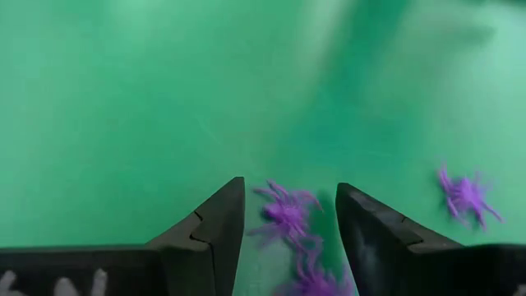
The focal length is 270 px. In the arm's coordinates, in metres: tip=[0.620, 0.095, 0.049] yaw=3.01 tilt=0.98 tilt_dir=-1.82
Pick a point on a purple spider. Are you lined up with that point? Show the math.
Purple spider: pixel (287, 215)
Spot straight below the gripper: (282, 206)
Error right in the picture ≈ 0.002 m
Error up in the picture ≈ -0.005 m
Picture right, in the arm's axes = (cos(yaw), sin(yaw)) = (cos(3.01), sin(3.01)) = (-0.991, 0.131)
Picture up, in the arm's axes = (-sin(yaw), cos(yaw)) = (-0.131, -0.991)
Move = error right × picture right + error up × picture up = 0.002 × (-0.991, 0.131) + (-0.005) × (-0.131, -0.991) = (-0.001, 0.005) m
Target = tip + move = (0.620, 0.095) + (-0.001, 0.005) = (0.619, 0.100) m
Length of the move = √((-0.001)² + 0.005²) = 0.005 m
Lined up (within 0.02 m)? 0.005 < 0.02, so yes
